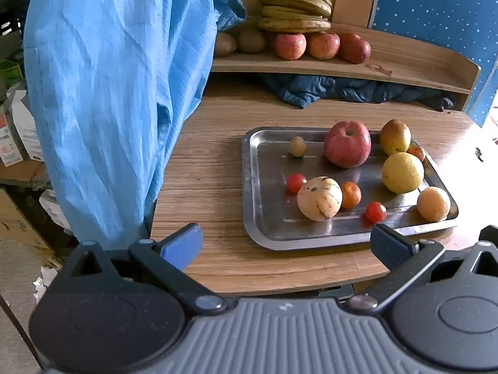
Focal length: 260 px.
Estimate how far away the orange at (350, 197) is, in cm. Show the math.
True size ≈ 3.2 cm
Endpoints: (350, 181), (351, 208)
Size in pixels = sqrt((351 - 350)^2 + (208 - 181)^2) = 27 px
Distance from the camera = focal length * true size / size in pixels = 260 * 3.2 / 27 = 30.8 cm
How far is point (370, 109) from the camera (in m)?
0.515
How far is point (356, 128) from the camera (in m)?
0.350
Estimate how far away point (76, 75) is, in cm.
18.0
